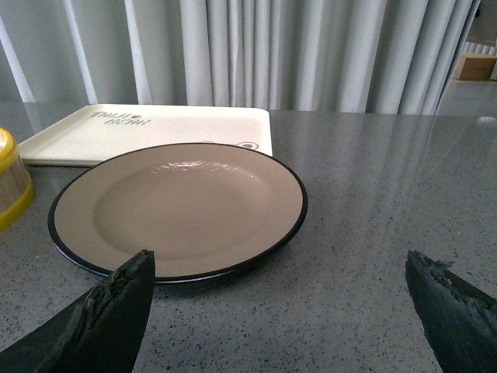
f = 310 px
Centering the tool tip on the plate at pixel (211, 206) calls for a sideways translation of 0.048 metres left.
Along the tool axis, the plate at pixel (211, 206) sits beyond the tool tip by 0.198 metres.
